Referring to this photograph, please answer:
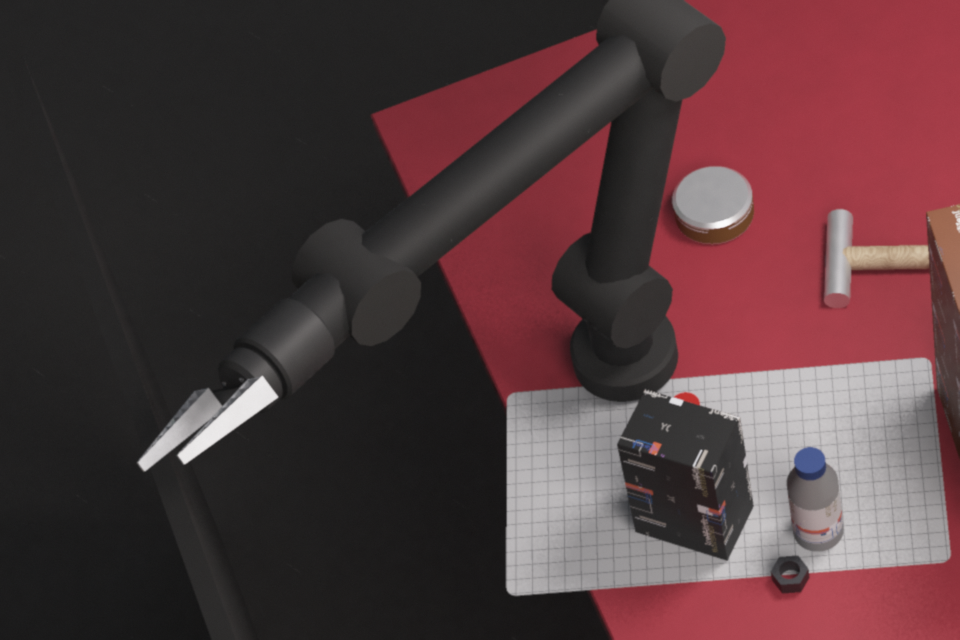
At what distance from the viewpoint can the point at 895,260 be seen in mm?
3146

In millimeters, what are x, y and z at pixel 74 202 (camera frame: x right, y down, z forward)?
(-407, -118, 3040)

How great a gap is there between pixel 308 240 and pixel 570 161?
56.4cm

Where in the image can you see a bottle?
[814,501]

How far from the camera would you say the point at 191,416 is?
2.775 metres

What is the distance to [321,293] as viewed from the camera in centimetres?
279.3

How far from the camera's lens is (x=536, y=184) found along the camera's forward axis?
331.0cm

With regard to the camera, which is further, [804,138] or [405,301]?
[804,138]

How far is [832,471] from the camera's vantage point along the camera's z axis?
2.913 metres

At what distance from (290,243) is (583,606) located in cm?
73.5

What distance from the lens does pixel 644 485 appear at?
293.5 cm

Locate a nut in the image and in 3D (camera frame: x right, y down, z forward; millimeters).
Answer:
(786, 566), at (299, 241, 2959)

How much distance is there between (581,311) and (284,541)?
952mm

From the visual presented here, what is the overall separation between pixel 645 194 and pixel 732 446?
0.259 meters

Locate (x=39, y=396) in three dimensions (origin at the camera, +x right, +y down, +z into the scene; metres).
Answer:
(-0.592, 0.103, 4.074)

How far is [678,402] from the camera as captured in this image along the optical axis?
2913 millimetres

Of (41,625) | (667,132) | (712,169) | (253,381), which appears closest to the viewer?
(253,381)

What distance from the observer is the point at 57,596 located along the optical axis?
3.874m
